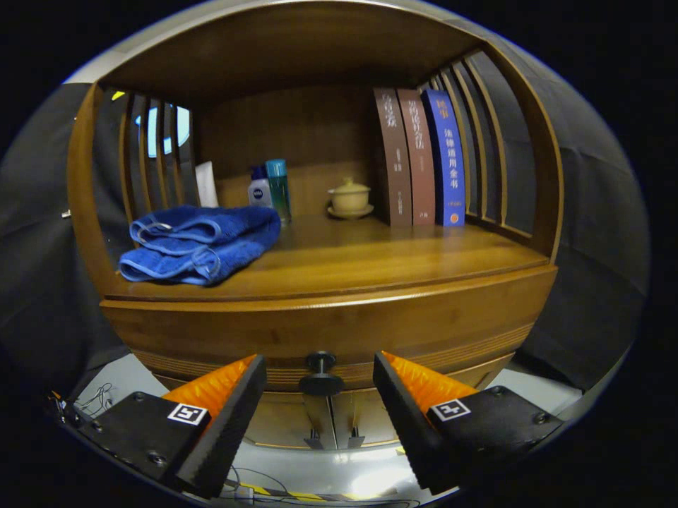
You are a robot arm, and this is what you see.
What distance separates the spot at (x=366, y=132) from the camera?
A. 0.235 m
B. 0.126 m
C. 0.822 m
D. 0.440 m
D.

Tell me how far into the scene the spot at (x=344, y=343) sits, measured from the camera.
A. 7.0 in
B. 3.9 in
A.

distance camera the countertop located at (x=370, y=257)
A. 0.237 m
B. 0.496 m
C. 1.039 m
A.

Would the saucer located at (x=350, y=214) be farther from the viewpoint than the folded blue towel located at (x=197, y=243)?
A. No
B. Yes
B.

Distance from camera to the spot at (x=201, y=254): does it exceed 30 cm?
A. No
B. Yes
A.

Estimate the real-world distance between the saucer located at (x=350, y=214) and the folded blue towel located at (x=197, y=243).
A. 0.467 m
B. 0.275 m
B.

